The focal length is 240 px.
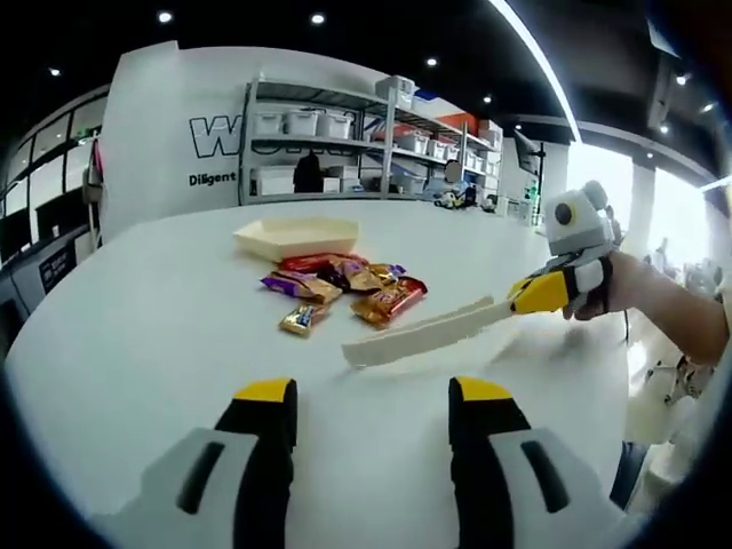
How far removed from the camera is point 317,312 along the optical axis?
196 mm

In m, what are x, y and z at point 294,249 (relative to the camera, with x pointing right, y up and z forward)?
(-0.095, 0.032, 0.290)

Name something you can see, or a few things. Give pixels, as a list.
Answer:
- shallow cream container (299, 237)
- white counter (149, 333)

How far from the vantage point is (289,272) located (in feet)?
0.785

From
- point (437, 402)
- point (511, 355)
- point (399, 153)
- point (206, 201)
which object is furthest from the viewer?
point (399, 153)

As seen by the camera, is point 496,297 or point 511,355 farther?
point 496,297

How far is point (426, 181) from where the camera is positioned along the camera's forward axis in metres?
3.129

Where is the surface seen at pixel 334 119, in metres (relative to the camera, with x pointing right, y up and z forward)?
(-0.343, 1.479, 1.935)

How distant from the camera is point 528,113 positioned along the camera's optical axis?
3.203 metres

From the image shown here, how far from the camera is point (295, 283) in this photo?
0.726ft

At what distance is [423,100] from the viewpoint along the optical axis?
2.557 metres

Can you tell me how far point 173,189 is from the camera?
1.699 meters

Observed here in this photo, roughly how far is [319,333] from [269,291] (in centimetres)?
9.1

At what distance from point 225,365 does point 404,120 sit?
3.401 meters

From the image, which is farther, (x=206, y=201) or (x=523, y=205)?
(x=206, y=201)

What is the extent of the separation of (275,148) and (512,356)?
281.9 cm

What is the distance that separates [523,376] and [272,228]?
447 millimetres

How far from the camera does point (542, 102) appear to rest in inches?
101.91
